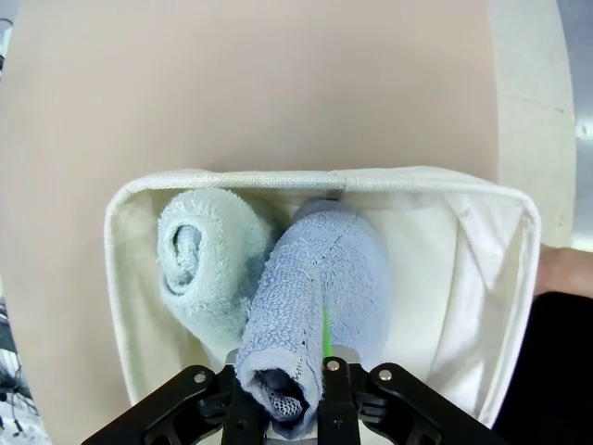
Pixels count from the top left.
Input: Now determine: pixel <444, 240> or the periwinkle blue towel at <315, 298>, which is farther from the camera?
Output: pixel <444, 240>
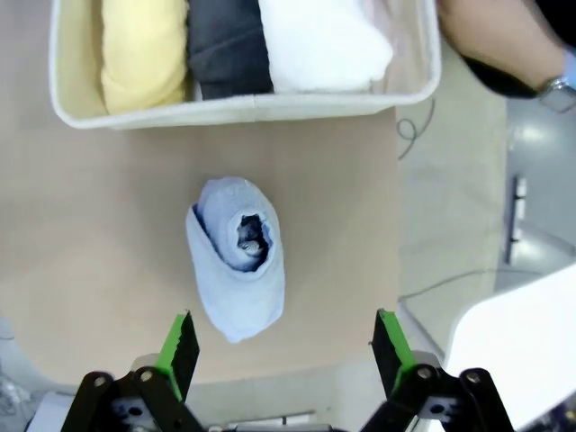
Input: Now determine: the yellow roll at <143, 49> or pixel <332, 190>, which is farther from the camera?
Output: pixel <332, 190>
